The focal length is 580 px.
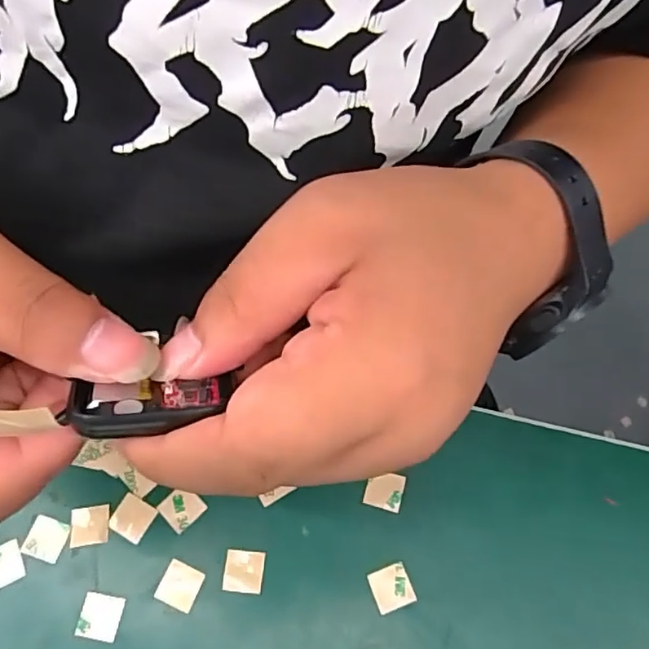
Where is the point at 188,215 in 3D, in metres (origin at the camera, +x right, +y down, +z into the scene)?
(-0.055, -0.044, 0.234)

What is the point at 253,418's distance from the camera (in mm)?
135

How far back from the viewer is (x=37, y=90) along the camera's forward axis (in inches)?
8.21

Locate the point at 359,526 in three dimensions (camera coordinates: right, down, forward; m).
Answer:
(0.014, 0.083, 0.237)

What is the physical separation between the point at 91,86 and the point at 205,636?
20.7 centimetres

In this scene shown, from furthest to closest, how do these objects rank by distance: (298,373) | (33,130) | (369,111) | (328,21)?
(33,130), (369,111), (328,21), (298,373)

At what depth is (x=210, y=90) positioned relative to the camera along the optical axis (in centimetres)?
19.6

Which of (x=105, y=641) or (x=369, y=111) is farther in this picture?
(x=105, y=641)

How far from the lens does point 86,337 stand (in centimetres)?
15.2

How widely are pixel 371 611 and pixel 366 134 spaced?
180 mm

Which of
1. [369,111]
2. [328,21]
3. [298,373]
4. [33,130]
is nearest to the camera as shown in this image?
[298,373]

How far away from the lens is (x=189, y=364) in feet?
0.524

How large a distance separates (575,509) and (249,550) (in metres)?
0.137

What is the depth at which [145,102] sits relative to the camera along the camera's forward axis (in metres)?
0.206

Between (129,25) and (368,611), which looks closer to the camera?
(129,25)

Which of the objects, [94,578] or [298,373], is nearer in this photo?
[298,373]

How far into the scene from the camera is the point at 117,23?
180mm

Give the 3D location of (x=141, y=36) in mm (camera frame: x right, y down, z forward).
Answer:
(-58, -91, 182)

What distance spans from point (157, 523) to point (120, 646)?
45mm

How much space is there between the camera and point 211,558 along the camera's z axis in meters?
0.231

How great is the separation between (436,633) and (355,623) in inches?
1.24

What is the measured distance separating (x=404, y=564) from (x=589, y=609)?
0.074 meters

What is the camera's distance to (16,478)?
14.4 centimetres
